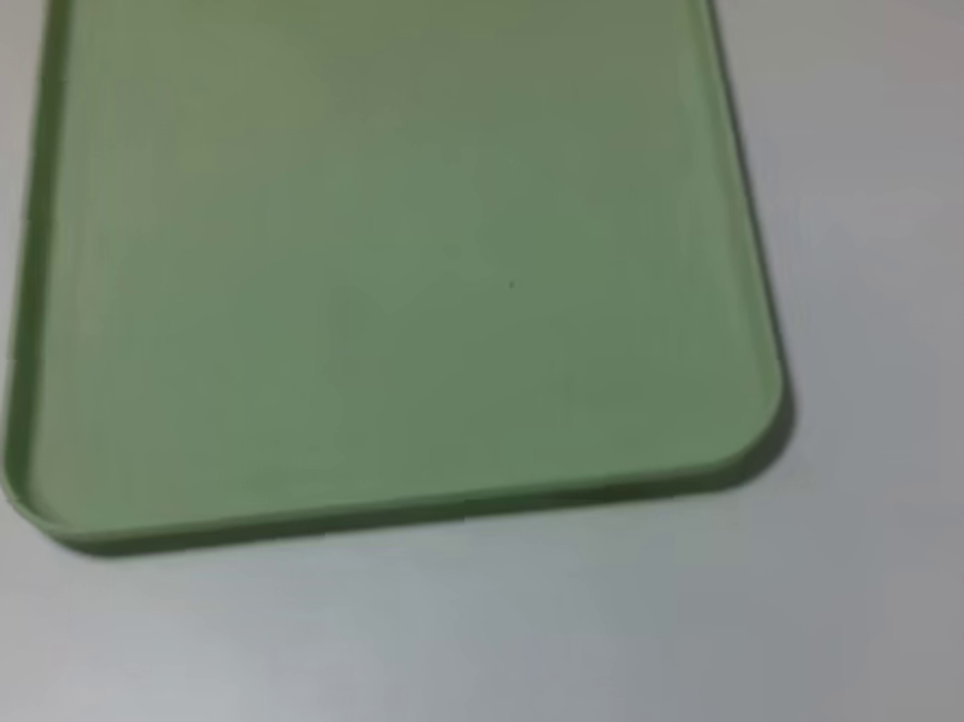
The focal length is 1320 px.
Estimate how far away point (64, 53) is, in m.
0.556
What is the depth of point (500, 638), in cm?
42.0
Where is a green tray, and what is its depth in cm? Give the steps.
Position in the image: (53, 467)
Edge pixels: (25, 247), (757, 247)
Span in the image = 757 - 25 = 732 px
Real span: about 27.2 cm
Distance from the camera = focal length * real span / span in the image = 1320 * 27.2 / 732 = 49.0 cm
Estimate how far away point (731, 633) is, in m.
0.414
